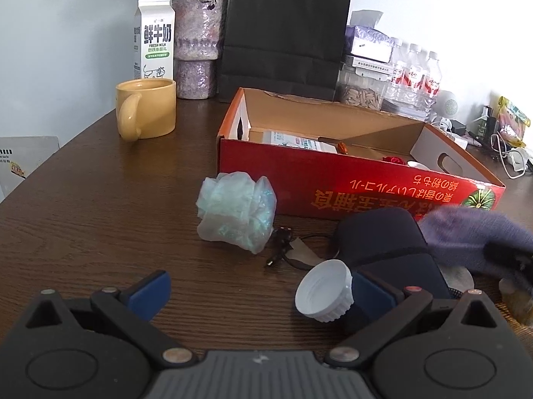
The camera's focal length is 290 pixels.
The 3D distance between the dark zip case near [385, 242] and the yellow mug near [146, 109] comes to 33.9 centimeters.
The 3D distance between the crumpled pale plastic bag near [237, 211] and the milk carton near [155, 40] comes to 46.6 centimeters.
The 3D distance between the black paper bag near [286, 33] and the open red cardboard box near [340, 177] comes to 43.2 centimeters.
The 3D distance between the white ribbed bottle cap near [324, 291] and the wooden tabletop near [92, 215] comes to 21.2 centimeters.
The depth of the wooden tabletop is 23.3 centimeters.
